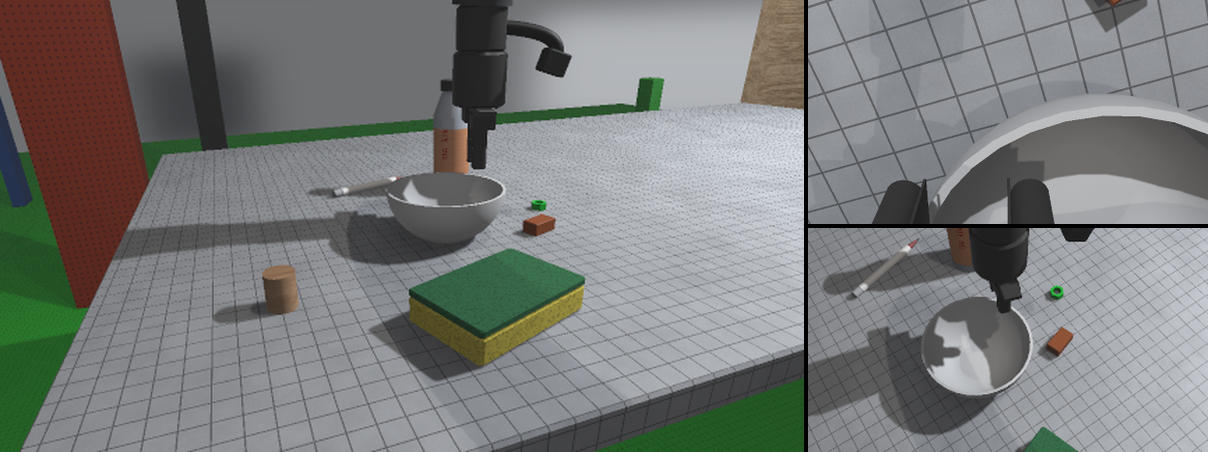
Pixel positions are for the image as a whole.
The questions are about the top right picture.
### Need the vertical delta between the gripper's pointing axis and the bowl @ (1116,207) in tool coordinates. Answer in a sentence.
Move 0.047m down.

### What lateral correction lines the TCP up with the bowl @ (1116,207)? Tell me briefly.
0.060m to the right to line up with the bowl @ (1116,207).

### Along the gripper's pointing direction, would the bowl @ (1116,207) lie beyond a 0.077m advance?
no

